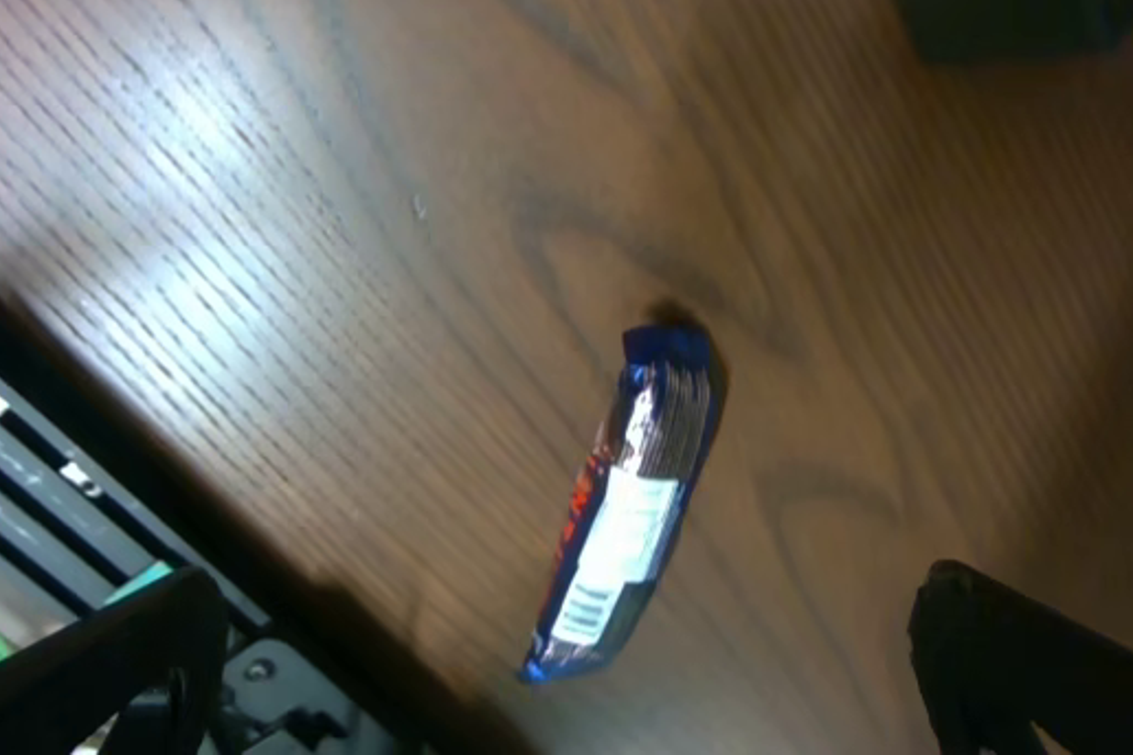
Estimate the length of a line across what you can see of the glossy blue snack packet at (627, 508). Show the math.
Actual span: about 3.9 cm
Edge pixels: (573, 491), (680, 526)
Span in pixels = sqrt((680 - 573)^2 + (526 - 491)^2) = 113 px
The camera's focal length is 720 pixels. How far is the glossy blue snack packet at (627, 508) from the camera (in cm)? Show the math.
Distance from the camera = focal length * actual span / span in pixels = 720 * 3.9 / 113 = 24.8 cm
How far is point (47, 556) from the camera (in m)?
0.244
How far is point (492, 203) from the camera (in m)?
0.230
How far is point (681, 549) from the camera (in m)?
0.281
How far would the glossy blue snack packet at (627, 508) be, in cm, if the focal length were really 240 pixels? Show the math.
Distance from the camera = focal length * actual span / span in pixels = 240 * 3.9 / 113 = 8.3 cm
